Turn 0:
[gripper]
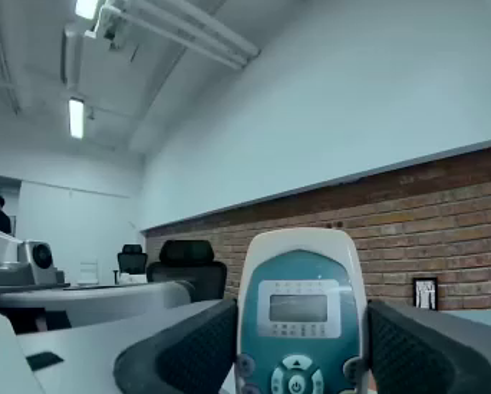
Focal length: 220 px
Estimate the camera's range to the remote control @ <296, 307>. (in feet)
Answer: Roughly 0.3 feet.
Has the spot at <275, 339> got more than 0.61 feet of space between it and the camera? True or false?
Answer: False
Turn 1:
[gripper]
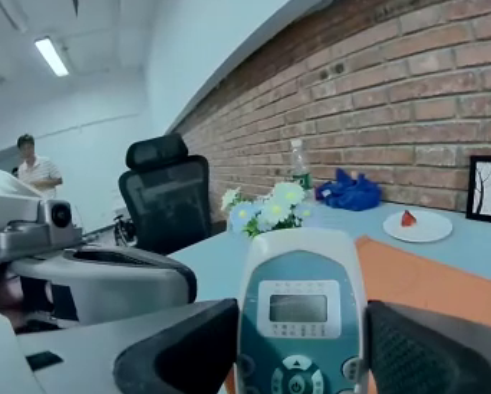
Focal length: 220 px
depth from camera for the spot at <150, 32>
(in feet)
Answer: Estimated at 9.3 feet.
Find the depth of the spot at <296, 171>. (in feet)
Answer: The spot at <296, 171> sits about 2.3 feet away.
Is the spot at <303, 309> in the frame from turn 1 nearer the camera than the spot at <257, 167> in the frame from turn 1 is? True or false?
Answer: True
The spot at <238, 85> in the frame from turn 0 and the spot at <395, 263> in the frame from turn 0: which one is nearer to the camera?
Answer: The spot at <395, 263> in the frame from turn 0 is closest.
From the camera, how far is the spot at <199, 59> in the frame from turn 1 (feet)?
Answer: It's about 4.2 feet away.
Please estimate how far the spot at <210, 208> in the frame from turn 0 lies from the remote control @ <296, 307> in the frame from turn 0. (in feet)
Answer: Roughly 6.6 feet.
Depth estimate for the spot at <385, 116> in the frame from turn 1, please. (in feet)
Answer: Depth: 1.7 feet.
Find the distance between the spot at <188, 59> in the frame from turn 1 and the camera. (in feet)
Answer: 4.8 feet.
